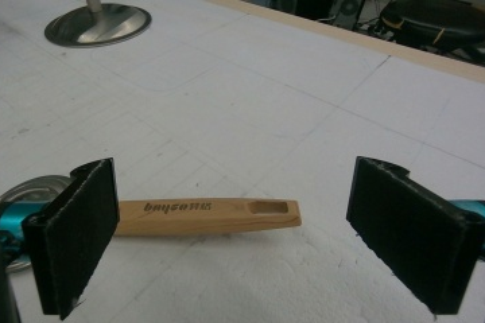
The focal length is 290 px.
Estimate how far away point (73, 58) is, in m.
0.34
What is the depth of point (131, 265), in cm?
16.6
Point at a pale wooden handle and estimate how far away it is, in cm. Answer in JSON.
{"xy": [197, 216], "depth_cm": 16.1}
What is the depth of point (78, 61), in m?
0.34
